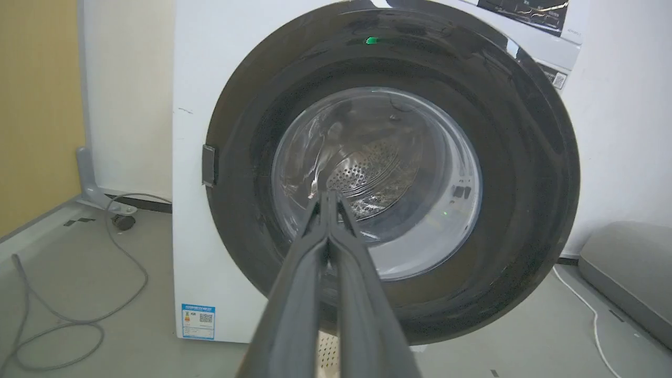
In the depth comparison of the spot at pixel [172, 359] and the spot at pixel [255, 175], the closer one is the spot at pixel [255, 175].
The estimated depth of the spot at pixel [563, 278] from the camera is 121.4 centimetres.
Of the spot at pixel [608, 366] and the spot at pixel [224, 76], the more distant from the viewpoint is the spot at pixel [608, 366].
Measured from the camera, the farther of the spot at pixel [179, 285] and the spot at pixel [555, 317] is the spot at pixel [555, 317].
